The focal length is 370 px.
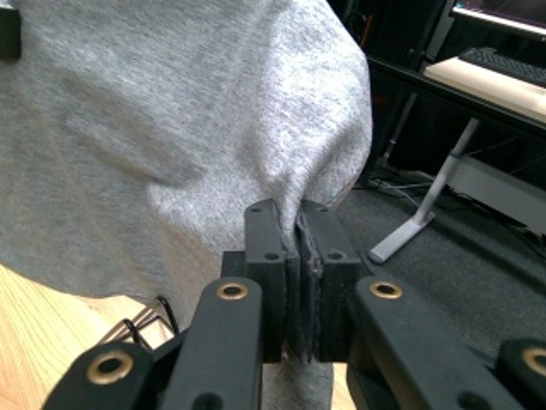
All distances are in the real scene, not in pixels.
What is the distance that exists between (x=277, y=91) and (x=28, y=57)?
0.117 m

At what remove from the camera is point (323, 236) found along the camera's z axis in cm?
8.7

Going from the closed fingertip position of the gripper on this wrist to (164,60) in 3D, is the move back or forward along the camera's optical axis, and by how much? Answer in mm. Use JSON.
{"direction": "forward", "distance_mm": 41}

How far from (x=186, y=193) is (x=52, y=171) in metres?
0.076

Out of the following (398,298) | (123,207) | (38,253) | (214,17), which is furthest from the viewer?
(38,253)

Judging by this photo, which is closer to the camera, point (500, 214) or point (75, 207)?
point (75, 207)

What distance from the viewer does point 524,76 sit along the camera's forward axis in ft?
3.593

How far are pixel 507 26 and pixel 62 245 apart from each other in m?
1.446

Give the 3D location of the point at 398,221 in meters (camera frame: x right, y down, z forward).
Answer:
(0.566, 0.073, 1.712)

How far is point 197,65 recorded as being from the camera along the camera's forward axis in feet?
0.507

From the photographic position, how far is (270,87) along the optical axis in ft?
0.408

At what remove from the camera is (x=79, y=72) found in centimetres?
15.4

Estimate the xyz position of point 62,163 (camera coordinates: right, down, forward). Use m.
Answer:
(-0.101, -0.020, 0.172)

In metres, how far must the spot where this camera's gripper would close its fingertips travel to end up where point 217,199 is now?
0.041

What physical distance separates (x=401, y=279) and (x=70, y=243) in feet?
4.594

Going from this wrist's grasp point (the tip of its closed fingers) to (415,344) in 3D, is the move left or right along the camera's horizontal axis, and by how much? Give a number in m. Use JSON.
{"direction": "right", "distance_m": 0.018}

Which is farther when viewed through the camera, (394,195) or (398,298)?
(394,195)

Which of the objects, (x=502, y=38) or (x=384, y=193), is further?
(x=384, y=193)

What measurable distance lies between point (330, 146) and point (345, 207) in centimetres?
163.6

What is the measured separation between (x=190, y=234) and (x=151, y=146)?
1.76 inches

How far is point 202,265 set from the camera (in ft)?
0.484

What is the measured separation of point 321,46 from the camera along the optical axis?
131mm

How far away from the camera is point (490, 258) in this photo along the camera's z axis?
1.624m

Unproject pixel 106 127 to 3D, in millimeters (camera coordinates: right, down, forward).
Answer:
(-75, -35, 162)

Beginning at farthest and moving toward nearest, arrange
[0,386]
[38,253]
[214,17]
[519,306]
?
[519,306] → [0,386] → [38,253] → [214,17]

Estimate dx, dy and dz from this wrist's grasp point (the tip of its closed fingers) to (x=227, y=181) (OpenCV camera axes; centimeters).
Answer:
(-2.0, -1.5, 3.0)

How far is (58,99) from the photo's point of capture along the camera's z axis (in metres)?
0.161
